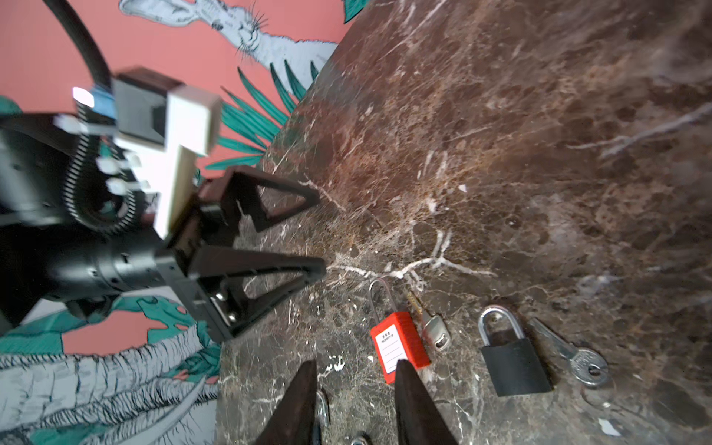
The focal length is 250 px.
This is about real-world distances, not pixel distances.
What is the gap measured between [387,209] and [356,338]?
0.140m

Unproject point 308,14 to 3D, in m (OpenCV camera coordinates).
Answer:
(-0.075, -0.337, 0.414)

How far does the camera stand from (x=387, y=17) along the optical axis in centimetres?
32.4

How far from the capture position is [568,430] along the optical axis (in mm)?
140

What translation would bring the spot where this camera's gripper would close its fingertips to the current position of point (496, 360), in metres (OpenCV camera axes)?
(0.094, 0.029, 0.068)

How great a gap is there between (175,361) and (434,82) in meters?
0.827

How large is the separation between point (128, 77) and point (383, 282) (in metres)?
0.236

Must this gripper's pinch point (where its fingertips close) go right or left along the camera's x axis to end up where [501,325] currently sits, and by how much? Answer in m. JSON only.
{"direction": "right", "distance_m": 0.104}

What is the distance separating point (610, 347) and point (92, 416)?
34.54 inches

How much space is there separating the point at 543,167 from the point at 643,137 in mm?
44

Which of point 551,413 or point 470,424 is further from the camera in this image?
point 470,424

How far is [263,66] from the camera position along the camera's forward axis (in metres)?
0.486

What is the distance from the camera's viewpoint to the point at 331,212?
14.16 inches

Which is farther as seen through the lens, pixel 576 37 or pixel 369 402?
pixel 369 402

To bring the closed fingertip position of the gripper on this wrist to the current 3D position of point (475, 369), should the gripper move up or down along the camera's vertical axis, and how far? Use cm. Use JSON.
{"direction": "down", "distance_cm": 4.4}

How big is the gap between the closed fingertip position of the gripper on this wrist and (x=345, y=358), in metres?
0.217

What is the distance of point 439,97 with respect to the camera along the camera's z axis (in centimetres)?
24.2

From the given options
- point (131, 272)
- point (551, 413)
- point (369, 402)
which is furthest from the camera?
point (369, 402)

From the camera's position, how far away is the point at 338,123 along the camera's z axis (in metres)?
0.382

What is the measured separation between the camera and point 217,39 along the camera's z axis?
0.436 metres

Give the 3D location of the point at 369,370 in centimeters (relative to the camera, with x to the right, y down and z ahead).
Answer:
(1.7, 13.6, 26.0)

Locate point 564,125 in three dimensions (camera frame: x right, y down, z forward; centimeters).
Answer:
(13.8, -6.4, 16.2)

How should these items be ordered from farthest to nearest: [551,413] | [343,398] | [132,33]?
[132,33]
[343,398]
[551,413]

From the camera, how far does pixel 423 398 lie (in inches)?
2.74

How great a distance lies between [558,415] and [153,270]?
274 mm

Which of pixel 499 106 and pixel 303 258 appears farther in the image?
pixel 499 106

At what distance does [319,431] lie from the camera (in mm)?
306
